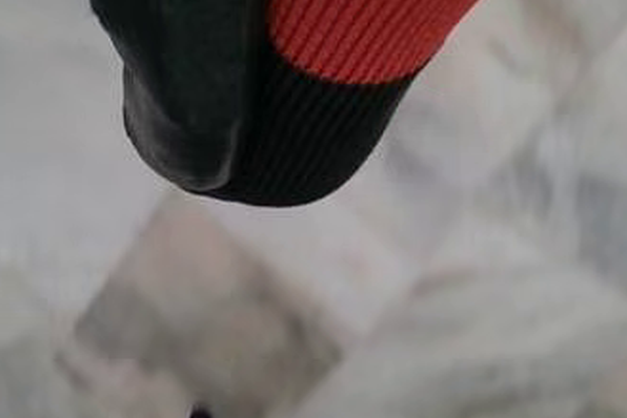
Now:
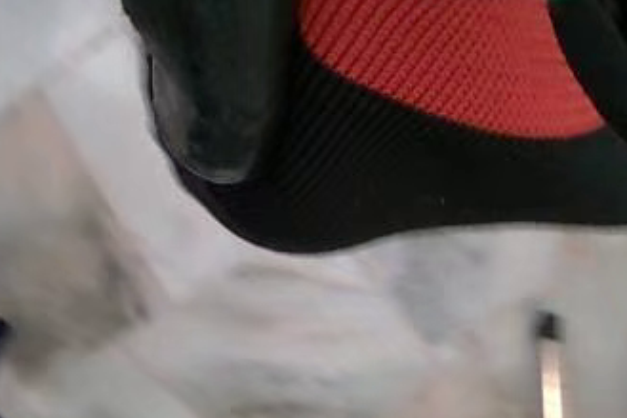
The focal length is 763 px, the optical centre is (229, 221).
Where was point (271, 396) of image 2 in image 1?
[487, 392]
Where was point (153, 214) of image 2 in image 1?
[317, 263]
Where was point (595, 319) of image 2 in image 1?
out of view
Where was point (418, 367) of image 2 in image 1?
out of view
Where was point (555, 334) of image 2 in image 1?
out of view
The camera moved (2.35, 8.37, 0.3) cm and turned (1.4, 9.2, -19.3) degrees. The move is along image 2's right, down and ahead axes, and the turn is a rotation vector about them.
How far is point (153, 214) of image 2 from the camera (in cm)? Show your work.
Same point in image 1: (317, 263)
Lens distortion: small
With the camera's turn undone = (317, 263) rotated by (-1.4, -9.2, 19.3) degrees = (175, 287)
Shift in y = 287 - 214 = 73 px
Pixels from centre = 287 - 221 = 66 px
Depth = (focal length * move down - pixels from centre * move ahead) / shift = (763 * 8.37 - 66 * 0.3) / 73 = (6386.31 - 19.8) / 73 = 6366.51 / 73 = 87.2 cm
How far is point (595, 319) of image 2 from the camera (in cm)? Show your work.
Same point in image 1: out of view, so can't triangulate
Depth: about 90.5 cm
